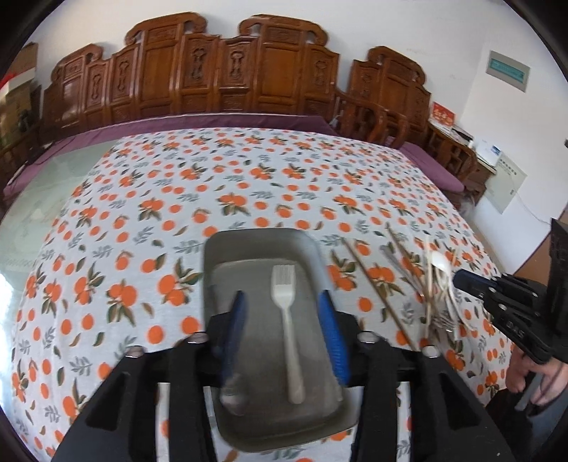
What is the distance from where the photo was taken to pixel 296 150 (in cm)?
52.0

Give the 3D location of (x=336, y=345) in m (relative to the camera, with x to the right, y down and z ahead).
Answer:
(0.021, 0.042, 0.079)

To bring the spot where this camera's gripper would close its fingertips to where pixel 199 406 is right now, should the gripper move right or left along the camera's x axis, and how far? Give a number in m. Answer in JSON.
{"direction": "left", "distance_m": 0.023}

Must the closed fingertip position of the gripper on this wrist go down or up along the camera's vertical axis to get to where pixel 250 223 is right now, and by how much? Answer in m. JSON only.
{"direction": "up", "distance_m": 0.063}

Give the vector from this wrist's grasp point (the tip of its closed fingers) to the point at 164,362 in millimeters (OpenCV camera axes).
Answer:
(-46, 12, -64)

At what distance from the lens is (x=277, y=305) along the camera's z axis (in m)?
0.236

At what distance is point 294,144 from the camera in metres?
0.547

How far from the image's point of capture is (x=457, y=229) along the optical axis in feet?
1.396

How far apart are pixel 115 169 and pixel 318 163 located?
19.06 inches

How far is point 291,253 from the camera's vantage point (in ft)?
0.884

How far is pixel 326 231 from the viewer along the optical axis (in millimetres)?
334

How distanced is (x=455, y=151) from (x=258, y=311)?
1572 millimetres

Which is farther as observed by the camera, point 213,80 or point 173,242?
point 213,80

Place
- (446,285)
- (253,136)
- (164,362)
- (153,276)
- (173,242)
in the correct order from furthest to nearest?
(253,136)
(446,285)
(173,242)
(153,276)
(164,362)

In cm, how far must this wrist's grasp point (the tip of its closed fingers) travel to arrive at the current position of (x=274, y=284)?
11.3

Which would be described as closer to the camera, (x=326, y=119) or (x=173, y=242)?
(x=173, y=242)

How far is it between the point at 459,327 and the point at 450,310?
0.035 m

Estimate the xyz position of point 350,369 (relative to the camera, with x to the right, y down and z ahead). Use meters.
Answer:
(0.023, 0.044, 0.064)

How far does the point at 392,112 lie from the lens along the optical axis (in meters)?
0.763

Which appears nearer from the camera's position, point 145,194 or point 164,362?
point 164,362

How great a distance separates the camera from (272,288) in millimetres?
249

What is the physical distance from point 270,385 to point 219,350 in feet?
0.460

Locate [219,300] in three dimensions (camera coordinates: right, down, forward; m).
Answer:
(-0.071, 0.064, 0.229)

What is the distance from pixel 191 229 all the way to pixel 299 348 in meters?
0.212

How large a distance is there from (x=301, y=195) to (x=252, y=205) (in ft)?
0.308

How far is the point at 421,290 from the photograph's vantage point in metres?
0.282

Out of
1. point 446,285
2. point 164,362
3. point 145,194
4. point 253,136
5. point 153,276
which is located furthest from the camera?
point 253,136
